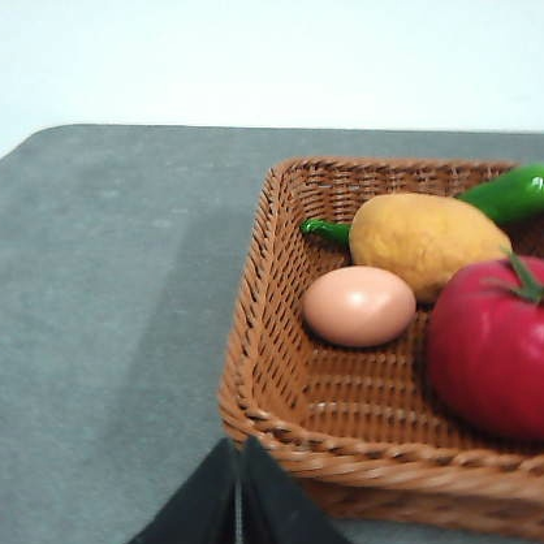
[request] Planning a pinch grasp on the egg: how wide is it? Tell me briefly.
[reply] The egg is roughly 60 mm across.
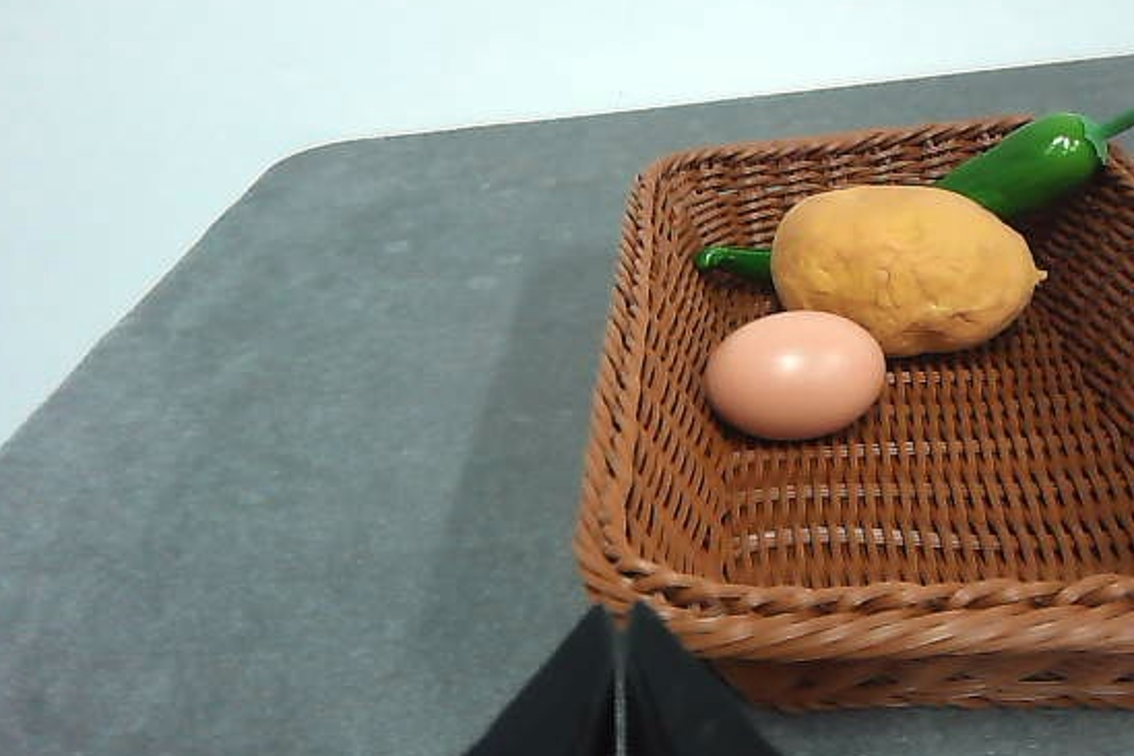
[request] Planning a pinch grasp on the yellow potato: how wide is it? Tell me briefly.
[reply] The yellow potato is roughly 60 mm across.
